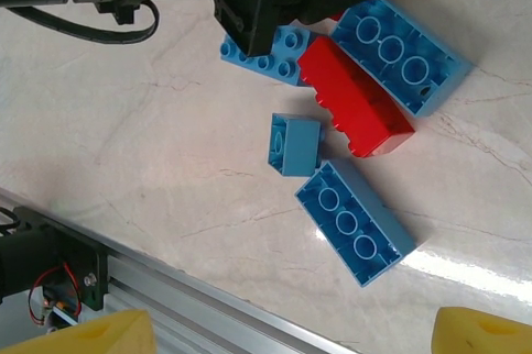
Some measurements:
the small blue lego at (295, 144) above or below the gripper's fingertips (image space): above
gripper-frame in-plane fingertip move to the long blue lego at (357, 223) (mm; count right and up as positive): [36, -53]
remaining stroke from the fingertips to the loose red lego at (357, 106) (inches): 5
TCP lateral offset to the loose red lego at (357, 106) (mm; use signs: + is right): 33
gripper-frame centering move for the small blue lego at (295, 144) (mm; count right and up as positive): [4, -20]
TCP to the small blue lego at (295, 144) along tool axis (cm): 15
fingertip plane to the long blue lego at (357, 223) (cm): 12
